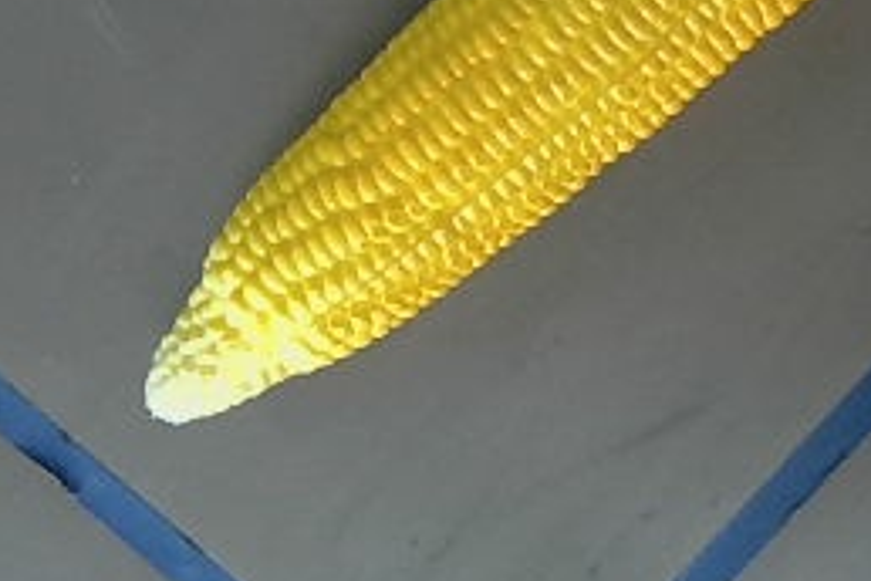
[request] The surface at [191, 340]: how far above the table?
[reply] It's 33mm up.
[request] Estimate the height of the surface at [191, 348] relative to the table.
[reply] It's 33mm up.
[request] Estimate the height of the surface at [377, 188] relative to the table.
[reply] Its height is 43mm.
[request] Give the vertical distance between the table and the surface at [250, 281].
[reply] It's 40mm up.
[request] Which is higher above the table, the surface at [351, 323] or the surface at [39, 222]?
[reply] It's the surface at [351, 323].
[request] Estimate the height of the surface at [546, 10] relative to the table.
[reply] Its height is 43mm.
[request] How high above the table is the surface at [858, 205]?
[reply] Its height is 0mm.
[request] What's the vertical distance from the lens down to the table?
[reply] The camera is at 346mm.
